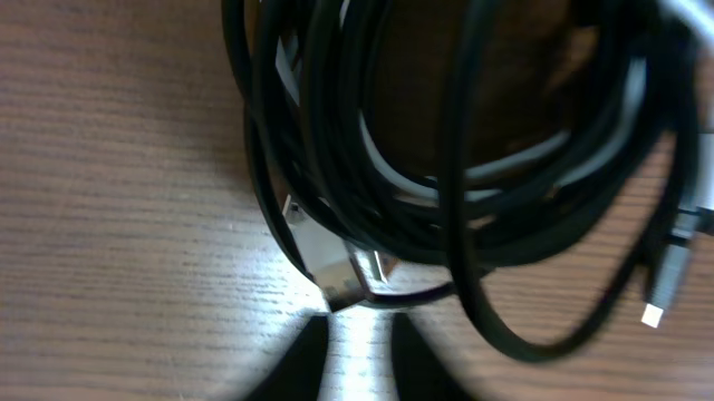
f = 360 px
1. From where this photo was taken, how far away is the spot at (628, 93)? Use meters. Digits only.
0.08
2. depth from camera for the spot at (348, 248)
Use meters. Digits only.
0.09
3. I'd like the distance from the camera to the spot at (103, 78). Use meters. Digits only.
0.10
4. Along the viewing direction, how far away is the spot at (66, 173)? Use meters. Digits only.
0.10
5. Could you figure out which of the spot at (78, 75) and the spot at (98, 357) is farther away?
spot at (98, 357)
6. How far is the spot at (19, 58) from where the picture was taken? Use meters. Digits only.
0.09
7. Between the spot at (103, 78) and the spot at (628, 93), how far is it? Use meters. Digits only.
0.13
